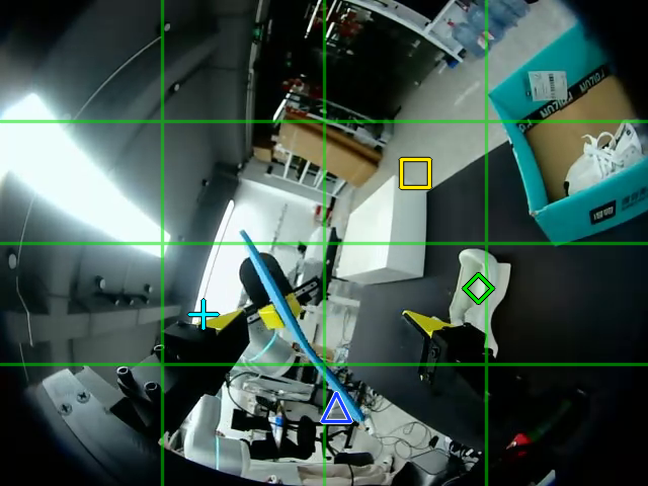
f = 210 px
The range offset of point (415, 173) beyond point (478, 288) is 1.86 m.
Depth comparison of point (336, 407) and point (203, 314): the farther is point (203, 314).
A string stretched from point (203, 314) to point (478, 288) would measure 5.30 m.
